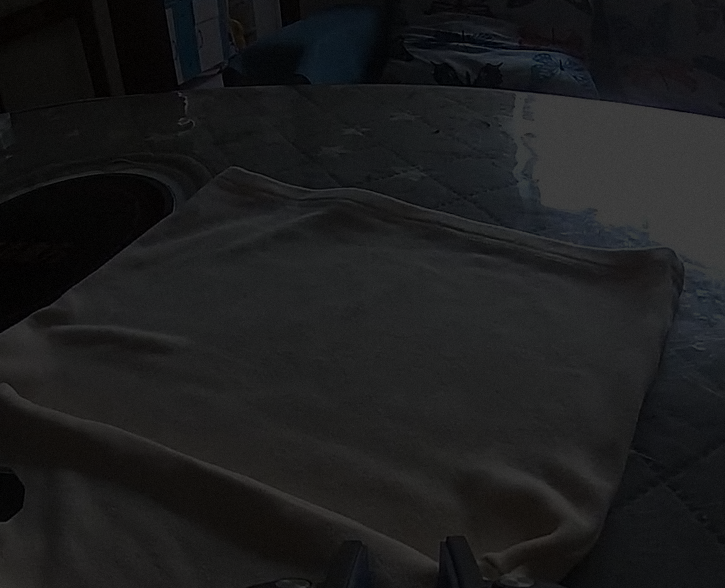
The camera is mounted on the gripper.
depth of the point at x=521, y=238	0.30 metres
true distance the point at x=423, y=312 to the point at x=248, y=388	0.08 metres
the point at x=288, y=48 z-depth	1.43 metres
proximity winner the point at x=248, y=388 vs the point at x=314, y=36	The point at x=248, y=388
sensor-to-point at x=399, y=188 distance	0.40 metres
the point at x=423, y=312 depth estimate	0.26 metres
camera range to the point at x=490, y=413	0.21 metres
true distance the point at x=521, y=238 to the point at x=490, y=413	0.12 metres
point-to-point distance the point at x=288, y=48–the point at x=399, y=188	1.17 metres
